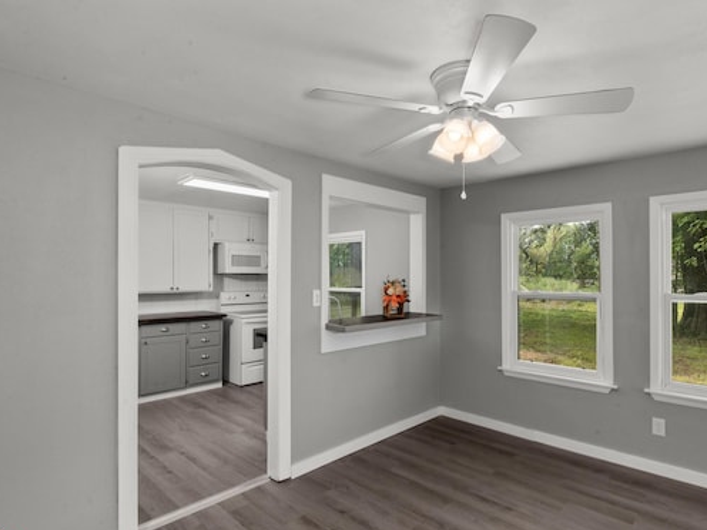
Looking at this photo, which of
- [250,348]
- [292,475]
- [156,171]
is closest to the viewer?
[292,475]

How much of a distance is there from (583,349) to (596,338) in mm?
152

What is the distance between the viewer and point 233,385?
18.6 feet

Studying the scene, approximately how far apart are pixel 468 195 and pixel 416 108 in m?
2.61

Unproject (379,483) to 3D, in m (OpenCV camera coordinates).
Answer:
(0.19, 1.54, 2.95)

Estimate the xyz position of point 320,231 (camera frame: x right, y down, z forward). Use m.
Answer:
(-0.24, -0.25, 3.31)

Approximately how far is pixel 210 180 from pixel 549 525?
3.87 m

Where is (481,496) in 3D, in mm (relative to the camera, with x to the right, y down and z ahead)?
(849, 1537, 2723)

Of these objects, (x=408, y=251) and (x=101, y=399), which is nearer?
(x=101, y=399)

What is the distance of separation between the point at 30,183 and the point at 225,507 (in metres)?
2.10

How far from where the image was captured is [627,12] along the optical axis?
1414 mm

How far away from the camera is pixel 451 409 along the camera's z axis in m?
4.27

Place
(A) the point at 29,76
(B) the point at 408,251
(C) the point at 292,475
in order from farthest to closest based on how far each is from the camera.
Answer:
(B) the point at 408,251
(C) the point at 292,475
(A) the point at 29,76

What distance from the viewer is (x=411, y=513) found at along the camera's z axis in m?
2.56

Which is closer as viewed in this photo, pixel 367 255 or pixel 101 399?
pixel 101 399

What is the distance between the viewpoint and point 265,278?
661 cm

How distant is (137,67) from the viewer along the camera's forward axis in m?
2.02

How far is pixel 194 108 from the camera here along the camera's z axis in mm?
2465

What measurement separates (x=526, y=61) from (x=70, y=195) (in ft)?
7.23

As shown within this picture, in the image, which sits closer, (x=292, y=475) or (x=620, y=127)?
(x=620, y=127)

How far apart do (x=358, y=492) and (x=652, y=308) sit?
248 cm

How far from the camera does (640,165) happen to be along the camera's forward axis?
306 cm

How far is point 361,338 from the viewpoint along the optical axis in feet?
11.8
